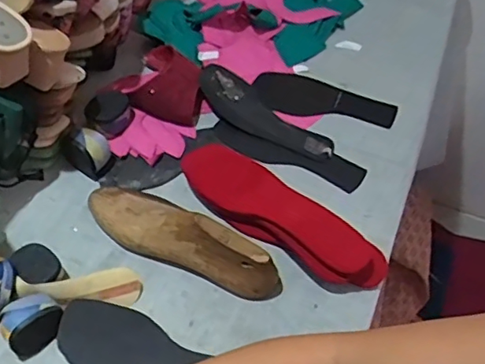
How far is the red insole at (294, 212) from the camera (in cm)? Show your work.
Edges: (186, 154), (380, 284)
Real span ≈ 27.5 cm
Span in the image = √((380 − 186)² + (284 − 154)²) = 234 px
Focal length ≈ 560 px
Depth = focal length × real span / span in the image = 560 × 27.5 / 234 = 65.8 cm
